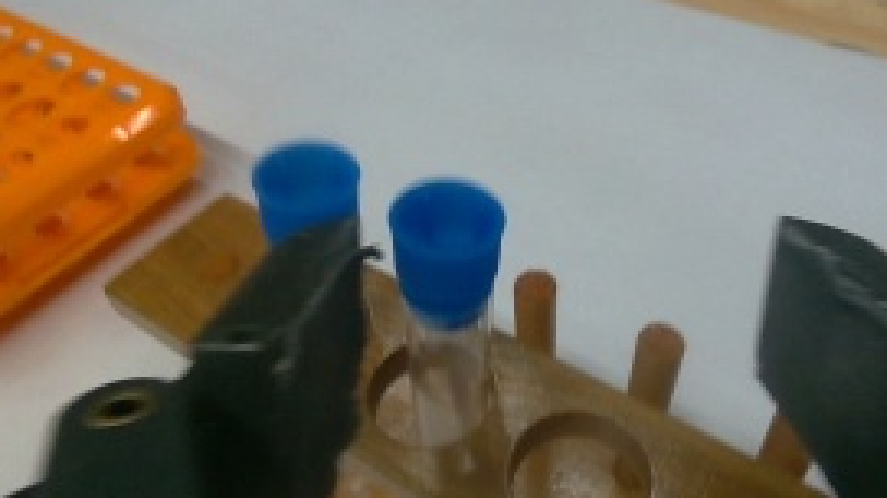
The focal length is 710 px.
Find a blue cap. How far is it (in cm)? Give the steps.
Location: (443, 214)
Edge pixels: (446, 181), (446, 325)
Apparent span = 325 - 181 = 144 px
Real span ≈ 2.1 cm
Distance from the camera = focal length × real span / apparent span = 710 × 2.1 / 144 = 10.4 cm
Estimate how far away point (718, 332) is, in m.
0.233
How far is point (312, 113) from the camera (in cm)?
33.1
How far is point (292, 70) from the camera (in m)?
0.357
